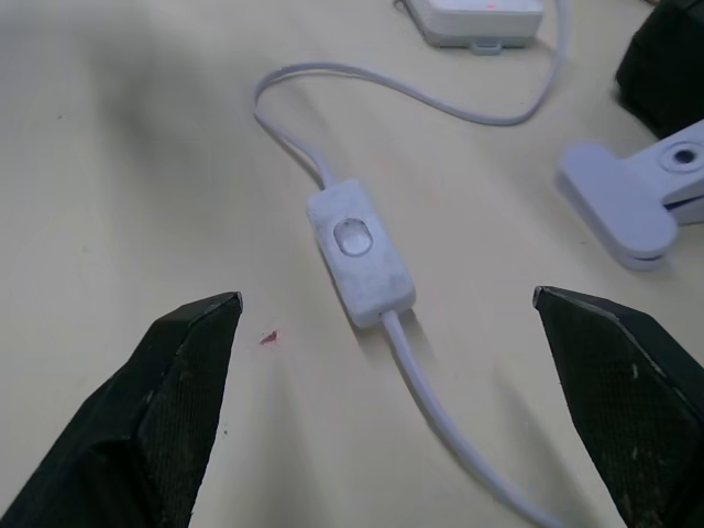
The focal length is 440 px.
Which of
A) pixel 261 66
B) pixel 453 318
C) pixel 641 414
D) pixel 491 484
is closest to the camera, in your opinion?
pixel 641 414

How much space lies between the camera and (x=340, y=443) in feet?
0.471

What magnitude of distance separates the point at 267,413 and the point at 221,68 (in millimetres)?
222

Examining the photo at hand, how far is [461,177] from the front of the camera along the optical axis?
0.232 meters

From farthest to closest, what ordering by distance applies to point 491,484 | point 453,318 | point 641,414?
point 453,318 > point 491,484 > point 641,414

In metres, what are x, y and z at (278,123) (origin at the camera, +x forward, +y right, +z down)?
(0.247, -0.038, -0.080)

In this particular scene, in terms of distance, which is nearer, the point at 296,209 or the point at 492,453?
the point at 492,453

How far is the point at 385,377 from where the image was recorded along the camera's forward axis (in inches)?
6.28

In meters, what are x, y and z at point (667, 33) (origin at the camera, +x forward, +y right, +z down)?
(0.252, 0.188, -0.135)

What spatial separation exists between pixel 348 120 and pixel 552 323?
19.1 centimetres

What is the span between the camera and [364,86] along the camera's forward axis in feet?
0.911

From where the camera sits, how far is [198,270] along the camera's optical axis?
7.13 inches

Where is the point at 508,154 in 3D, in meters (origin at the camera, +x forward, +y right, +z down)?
(0.249, 0.094, -0.063)

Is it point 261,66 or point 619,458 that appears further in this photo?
point 261,66

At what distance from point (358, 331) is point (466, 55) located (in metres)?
0.246

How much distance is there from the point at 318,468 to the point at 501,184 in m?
0.171

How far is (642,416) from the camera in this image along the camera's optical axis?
66 mm

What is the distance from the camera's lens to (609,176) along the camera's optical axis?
0.220 meters

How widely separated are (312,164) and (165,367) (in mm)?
175

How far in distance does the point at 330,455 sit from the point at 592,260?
0.152 m

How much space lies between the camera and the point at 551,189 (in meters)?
0.235

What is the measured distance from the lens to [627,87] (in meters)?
0.278

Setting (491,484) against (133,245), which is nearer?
(491,484)
